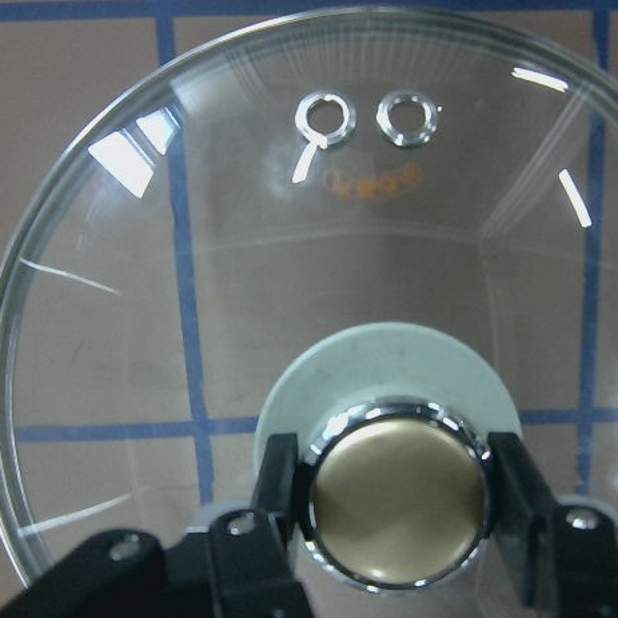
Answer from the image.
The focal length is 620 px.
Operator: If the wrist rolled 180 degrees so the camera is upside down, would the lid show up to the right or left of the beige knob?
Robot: right
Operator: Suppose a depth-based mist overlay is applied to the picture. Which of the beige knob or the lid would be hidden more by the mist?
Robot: the lid
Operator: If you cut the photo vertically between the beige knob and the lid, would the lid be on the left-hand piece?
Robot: yes
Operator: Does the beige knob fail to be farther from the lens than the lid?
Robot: yes
